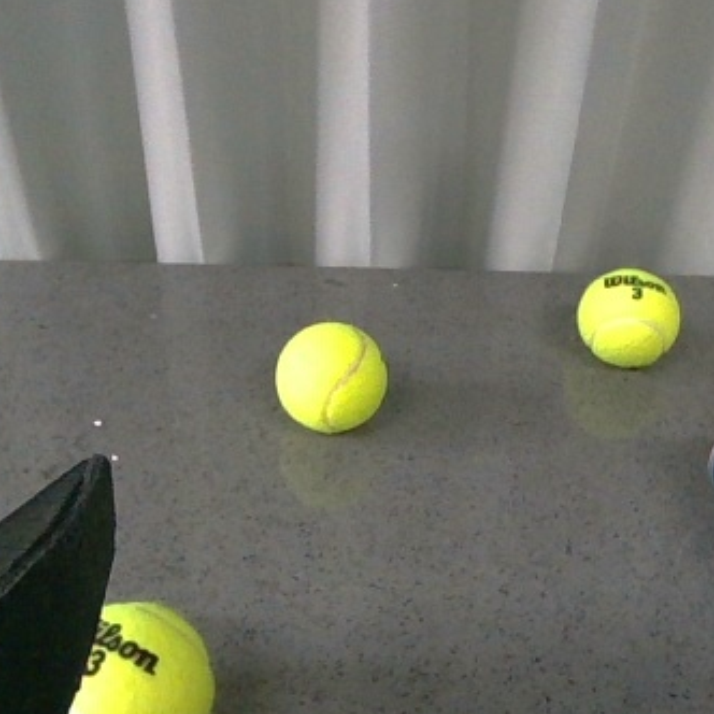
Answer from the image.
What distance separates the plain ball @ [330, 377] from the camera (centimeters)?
49.6 cm
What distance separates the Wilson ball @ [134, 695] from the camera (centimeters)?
30.9 cm
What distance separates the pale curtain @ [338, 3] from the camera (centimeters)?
60.5 cm
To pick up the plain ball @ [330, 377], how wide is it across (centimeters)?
6.6 cm
